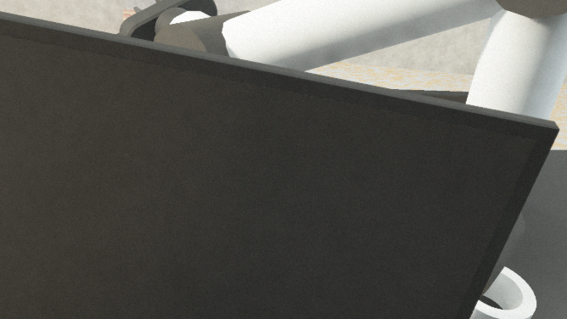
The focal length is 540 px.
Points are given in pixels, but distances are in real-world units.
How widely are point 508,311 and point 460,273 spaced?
40.5 centimetres

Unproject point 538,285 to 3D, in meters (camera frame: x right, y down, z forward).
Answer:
(0.375, 0.185, 0.781)

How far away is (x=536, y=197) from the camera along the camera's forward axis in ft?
3.269

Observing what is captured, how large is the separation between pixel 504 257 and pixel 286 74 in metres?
0.358

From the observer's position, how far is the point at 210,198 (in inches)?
12.08

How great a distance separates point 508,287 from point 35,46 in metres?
0.655

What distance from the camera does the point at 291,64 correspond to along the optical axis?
52.0 centimetres

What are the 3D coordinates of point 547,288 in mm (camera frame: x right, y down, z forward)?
(386, 189, 779)

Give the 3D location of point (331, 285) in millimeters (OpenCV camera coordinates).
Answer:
(29, 77, 328)

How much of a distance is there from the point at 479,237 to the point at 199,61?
7.02 inches

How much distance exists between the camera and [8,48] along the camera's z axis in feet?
0.905

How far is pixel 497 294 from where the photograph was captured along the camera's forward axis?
732mm

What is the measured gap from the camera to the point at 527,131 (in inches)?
10.30

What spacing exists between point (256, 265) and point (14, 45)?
178 millimetres

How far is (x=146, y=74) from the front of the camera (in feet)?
0.895

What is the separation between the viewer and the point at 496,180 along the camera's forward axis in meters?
0.277

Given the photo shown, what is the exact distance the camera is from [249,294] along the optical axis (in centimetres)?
34.1

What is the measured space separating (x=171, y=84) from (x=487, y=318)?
536mm
